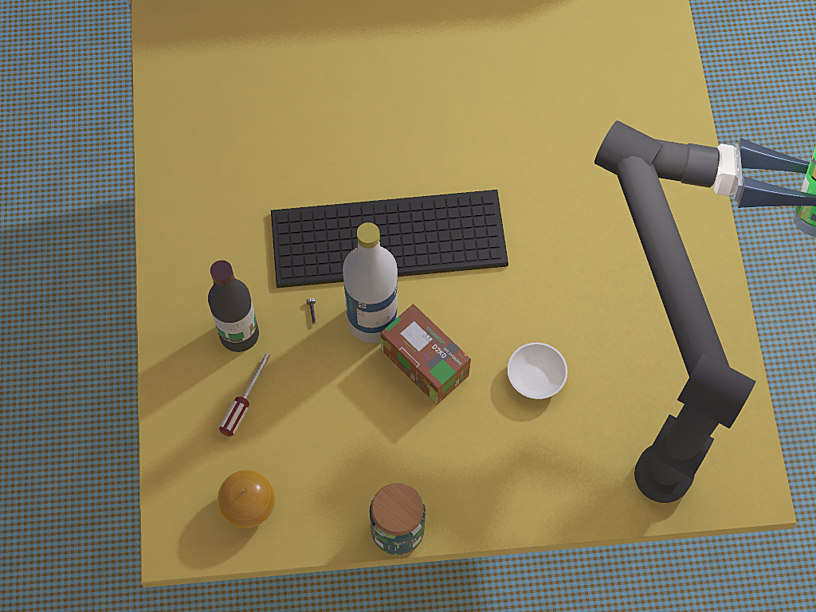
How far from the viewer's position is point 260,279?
214.4 centimetres

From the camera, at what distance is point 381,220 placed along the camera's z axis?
216.6cm

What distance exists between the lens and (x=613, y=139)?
5.814 ft

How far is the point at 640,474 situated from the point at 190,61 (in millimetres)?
993

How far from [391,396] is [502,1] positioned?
28.65 inches

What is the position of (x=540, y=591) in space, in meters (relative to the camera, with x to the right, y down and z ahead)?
(0.256, 0.551, 2.684)

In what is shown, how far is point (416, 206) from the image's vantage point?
2.18m

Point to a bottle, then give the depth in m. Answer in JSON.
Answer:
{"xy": [232, 309], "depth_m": 1.960}

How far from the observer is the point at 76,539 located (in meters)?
2.72

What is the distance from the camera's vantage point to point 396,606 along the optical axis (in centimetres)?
267.2

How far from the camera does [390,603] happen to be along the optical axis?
267.3cm

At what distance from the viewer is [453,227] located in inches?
85.11

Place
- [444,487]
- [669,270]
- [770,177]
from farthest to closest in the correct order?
1. [770,177]
2. [444,487]
3. [669,270]

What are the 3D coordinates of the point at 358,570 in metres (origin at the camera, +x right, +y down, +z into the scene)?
(-0.097, 0.514, 2.698)

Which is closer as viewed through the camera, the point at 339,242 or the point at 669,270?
the point at 669,270

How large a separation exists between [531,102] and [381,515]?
2.520 ft

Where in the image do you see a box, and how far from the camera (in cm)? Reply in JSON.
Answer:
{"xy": [425, 354], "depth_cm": 201.9}

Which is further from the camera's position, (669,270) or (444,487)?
(444,487)

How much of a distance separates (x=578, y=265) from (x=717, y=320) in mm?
228
